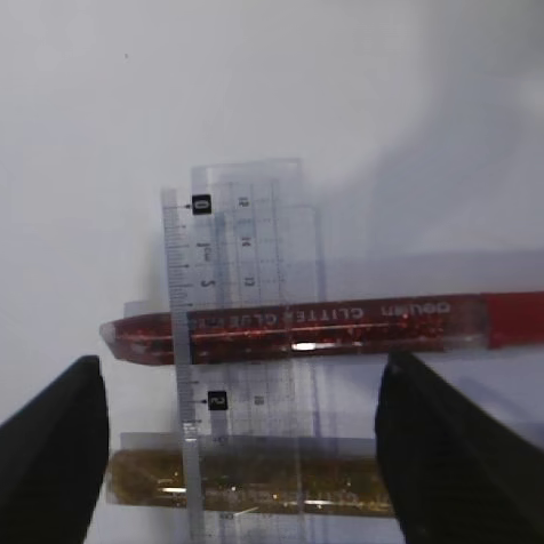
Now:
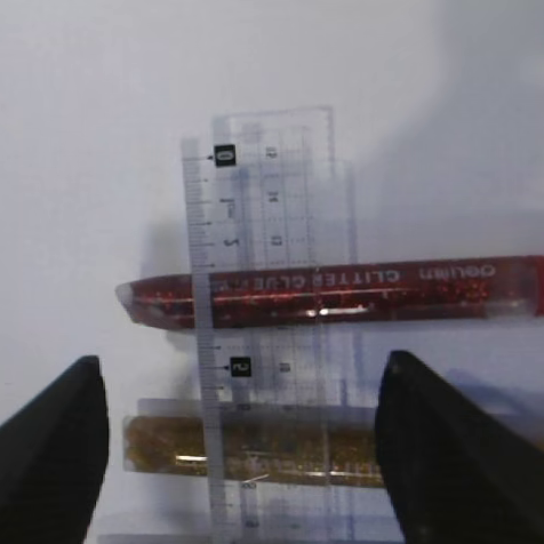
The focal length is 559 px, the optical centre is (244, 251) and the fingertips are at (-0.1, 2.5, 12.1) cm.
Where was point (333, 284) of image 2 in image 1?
[302, 320]
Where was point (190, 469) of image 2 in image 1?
[170, 500]
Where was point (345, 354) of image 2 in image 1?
[316, 387]
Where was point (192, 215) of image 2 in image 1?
[171, 258]
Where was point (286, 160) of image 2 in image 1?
[257, 208]
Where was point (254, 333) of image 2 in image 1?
[230, 368]
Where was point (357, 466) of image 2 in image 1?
[328, 495]
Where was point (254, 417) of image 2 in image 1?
[230, 449]
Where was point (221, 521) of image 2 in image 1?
out of view
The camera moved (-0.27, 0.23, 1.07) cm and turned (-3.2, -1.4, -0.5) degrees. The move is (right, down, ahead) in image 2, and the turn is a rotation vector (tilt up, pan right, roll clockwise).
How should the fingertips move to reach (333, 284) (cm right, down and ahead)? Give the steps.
Match in image 1: (302, 320)
Lens distortion: small
Without the rotation = (302, 320) rotated by (3.2, 1.4, 0.5) degrees = (315, 289)
Disparity in x = 315 - 333 = -18 px
Pixels from centre = 315 - 244 = 71 px
Depth = (focal length * move right - pixels from centre * move ahead) / disparity = (559 * (-0.27) - 71 * 1.07) / (-18) = (-150.93 - 75.97) / (-18) = -226.9 / (-18) = 12.6 cm
Right of the camera = (x - centre x) * depth / focal length = (333 - 244) * 12.6 / 559 = 2.0 cm
Down from the camera = (y - centre y) * depth / focal length = (284 - 251) * 12.6 / 559 = 0.7 cm
Offset = (right, down, depth) - fingertips = (2.0, 0.7, 12.6) - (-0.1, 2.5, 12.1) = (2.1, -1.8, 0.5) cm
Between the fingers? maybe
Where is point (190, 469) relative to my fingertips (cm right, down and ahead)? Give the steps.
Match in image 1: (170, 500)
Lens distortion: small
Without the rotation = (170, 500) rotated by (3.2, 1.4, 0.5) degrees = (183, 462)
Disparity in x = 183 - 190 = -7 px, too small to triangulate
Depth by eye ≈ 14.6 cm
Right of the camera = (x - centre x) * depth / focal length = (190 - 244) * 14.6 / 559 = -1.4 cm
Down from the camera = (y - centre y) * depth / focal length = (469 - 251) * 14.6 / 559 = 5.7 cm
Offset = (right, down, depth) - fingertips = (-1.4, 5.7, 14.6) - (-0.1, 2.5, 12.1) = (-1.3, 3.2, 2.5) cm
Between the fingers? no
